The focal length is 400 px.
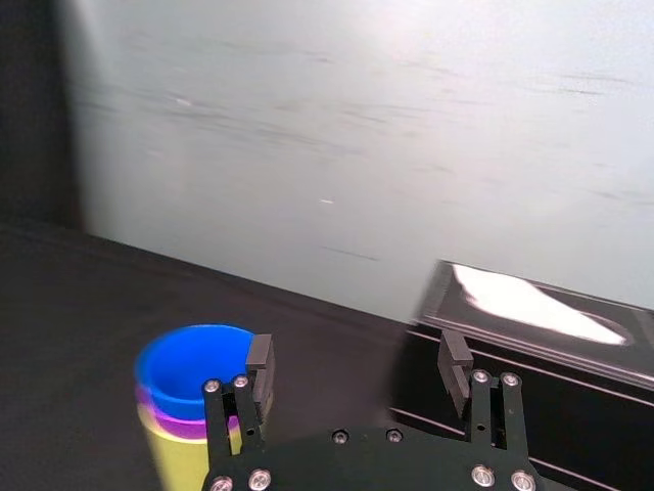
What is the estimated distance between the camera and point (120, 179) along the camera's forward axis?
912 mm

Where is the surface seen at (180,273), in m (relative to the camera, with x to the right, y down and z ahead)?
(-0.192, 0.028, 0.511)

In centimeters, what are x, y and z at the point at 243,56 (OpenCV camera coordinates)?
(-15.3, -34.1, 69.9)

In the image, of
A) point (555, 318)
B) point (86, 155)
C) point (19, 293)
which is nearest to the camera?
point (555, 318)

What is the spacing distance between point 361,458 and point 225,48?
752 mm

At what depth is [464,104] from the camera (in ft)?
1.93

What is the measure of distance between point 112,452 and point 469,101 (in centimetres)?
59.0

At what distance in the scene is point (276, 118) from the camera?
0.71 m

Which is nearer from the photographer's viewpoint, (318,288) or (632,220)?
(632,220)

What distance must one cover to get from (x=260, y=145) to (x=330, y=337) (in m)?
0.45

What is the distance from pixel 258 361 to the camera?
16.4 centimetres

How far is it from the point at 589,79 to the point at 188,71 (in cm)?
65.7

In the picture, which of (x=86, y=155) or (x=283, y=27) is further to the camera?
(x=86, y=155)

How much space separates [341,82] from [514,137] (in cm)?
28.0

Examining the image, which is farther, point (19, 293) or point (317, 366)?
point (19, 293)

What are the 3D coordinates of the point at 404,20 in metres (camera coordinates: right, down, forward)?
(0.107, -0.338, 0.584)

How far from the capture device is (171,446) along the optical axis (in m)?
0.19

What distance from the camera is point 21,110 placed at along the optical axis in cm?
73.6

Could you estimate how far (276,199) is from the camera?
769 millimetres

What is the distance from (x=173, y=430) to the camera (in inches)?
7.35

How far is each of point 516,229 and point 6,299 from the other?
2.178 feet

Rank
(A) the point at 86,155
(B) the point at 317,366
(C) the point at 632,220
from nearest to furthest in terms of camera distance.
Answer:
1. (B) the point at 317,366
2. (C) the point at 632,220
3. (A) the point at 86,155

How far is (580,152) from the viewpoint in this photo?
1.808ft
